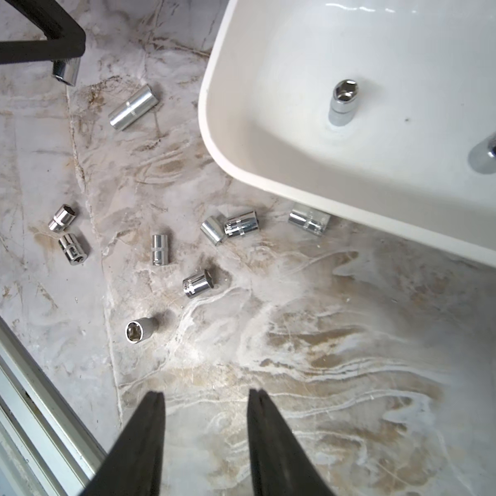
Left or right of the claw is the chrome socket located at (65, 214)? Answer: Measured against the claw, the chrome socket located at (65, 214) lies left.
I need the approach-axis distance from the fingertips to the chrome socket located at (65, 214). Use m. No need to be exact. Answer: In the gripper's forward direction, the gap from the tips to the chrome socket located at (65, 214) measures 0.19 m.
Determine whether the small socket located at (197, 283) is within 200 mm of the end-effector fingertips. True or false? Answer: True.
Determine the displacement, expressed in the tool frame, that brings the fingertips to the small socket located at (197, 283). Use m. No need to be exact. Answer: The hand-frame displacement from the fingertips to the small socket located at (197, 283) is 0.01 m left, 0.03 m down and 0.12 m forward.
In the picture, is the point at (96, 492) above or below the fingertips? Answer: The point at (96, 492) appears below the fingertips in the picture.
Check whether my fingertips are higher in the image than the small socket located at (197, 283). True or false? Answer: False.
